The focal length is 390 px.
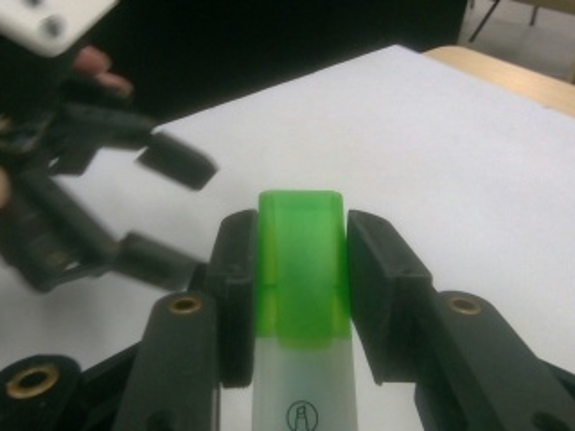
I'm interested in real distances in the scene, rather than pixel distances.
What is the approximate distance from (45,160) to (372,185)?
8.50 inches

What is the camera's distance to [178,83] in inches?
33.69

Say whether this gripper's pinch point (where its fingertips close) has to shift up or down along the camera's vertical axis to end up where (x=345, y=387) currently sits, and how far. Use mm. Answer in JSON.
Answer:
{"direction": "down", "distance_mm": 31}

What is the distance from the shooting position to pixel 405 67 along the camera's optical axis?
0.431 meters

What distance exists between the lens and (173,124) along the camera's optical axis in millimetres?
384

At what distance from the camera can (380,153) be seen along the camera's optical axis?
325mm

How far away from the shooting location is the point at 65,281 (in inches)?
5.74

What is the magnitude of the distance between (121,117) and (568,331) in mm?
258

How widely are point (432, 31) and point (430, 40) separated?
0.028 meters

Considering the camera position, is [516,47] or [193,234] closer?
[193,234]

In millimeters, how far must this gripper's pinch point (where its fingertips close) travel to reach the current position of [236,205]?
185

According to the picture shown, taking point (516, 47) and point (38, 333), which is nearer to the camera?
point (38, 333)

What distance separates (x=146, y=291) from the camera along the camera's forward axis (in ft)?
0.794

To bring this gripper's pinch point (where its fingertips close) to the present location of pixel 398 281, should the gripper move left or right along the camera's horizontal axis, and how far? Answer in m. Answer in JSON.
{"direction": "right", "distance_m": 0.017}

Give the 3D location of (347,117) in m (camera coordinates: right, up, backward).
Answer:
(0.056, 0.091, -0.367)

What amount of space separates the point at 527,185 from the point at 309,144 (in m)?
0.166

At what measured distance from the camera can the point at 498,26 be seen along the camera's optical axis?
2.081m

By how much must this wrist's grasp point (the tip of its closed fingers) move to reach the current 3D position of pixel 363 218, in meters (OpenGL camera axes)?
(0.016, 0.006, 0.016)

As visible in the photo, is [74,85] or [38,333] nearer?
[74,85]

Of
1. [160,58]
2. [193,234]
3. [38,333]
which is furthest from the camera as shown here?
[160,58]

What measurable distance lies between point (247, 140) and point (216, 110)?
0.069 meters

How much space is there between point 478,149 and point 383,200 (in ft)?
0.330

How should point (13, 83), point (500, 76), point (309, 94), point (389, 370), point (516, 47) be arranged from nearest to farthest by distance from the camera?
point (389, 370) < point (13, 83) < point (309, 94) < point (500, 76) < point (516, 47)

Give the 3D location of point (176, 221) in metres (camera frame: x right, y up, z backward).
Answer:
(-0.082, -0.005, -0.285)

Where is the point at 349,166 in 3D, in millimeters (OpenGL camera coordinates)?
(49, 39, -315)

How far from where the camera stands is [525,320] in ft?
0.702

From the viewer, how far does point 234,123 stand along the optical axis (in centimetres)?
37.6
